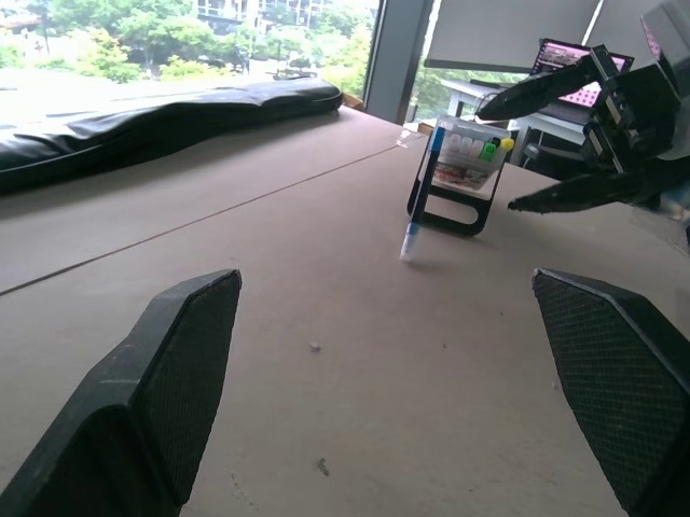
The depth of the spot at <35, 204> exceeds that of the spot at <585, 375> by 230mm.
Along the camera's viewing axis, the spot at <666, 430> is 61mm out.
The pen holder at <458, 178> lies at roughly 379mm from the camera.
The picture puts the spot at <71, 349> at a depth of 209mm.
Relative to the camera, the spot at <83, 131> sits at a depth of 334mm.
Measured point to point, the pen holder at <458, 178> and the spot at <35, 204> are 336mm apart.
